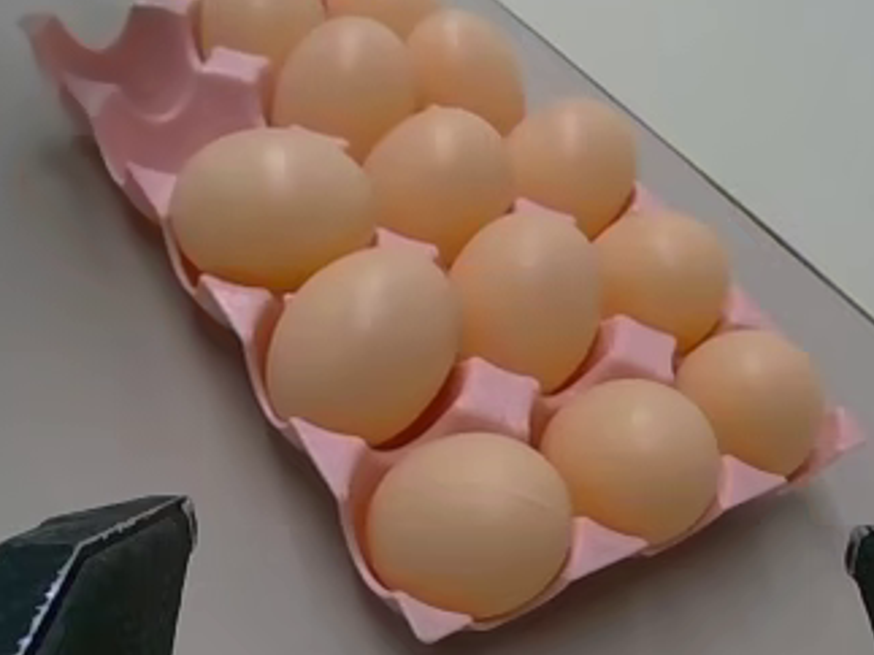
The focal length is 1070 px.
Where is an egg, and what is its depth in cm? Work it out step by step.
Position in the image: (472, 510)
Endpoints: (366, 526), (569, 526)
Size in pixels = 569 − 366 = 203 px
Actual size ≈ 4.2 cm
Depth = focal length × actual size ÷ size in pixels = 1070 × 4.2 ÷ 203 = 22.1 cm
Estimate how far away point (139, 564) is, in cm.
8.5
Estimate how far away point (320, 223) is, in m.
0.256
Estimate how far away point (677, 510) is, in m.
0.239
